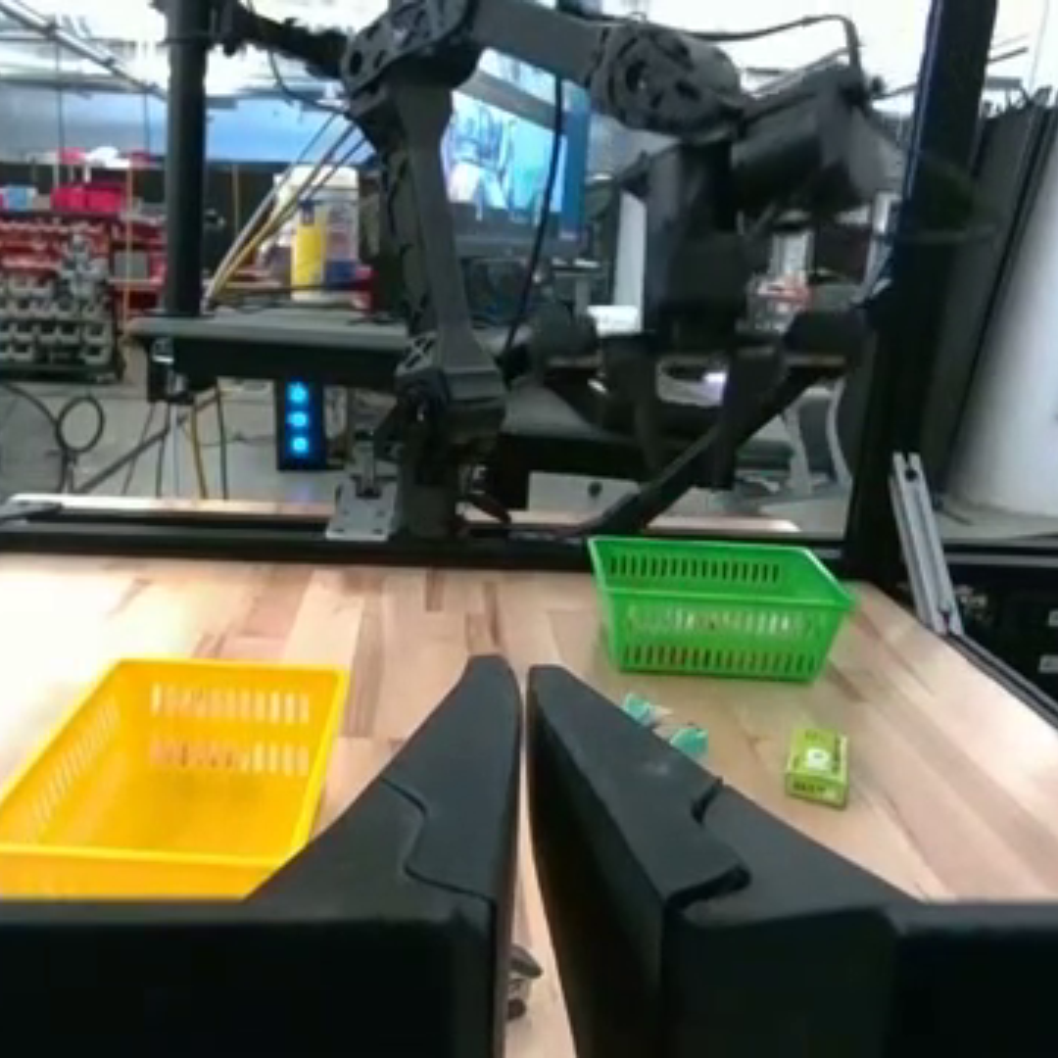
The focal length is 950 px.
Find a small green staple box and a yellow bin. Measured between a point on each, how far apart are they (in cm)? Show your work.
Small green staple box: pixel (821, 747), depth ≈ 49.1 cm
Yellow bin: pixel (163, 797), depth ≈ 43.3 cm
Difference across the image ≈ 32.4 cm
Depth difference = 49.1 − 43.3 = 5.8 cm
Straight-line distance = √(difference across the image² + depth difference²) = √(32.4² + 5.8²) = 32.9 cm
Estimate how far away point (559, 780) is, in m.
0.086
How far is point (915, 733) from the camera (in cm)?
52.6
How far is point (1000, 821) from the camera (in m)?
0.446
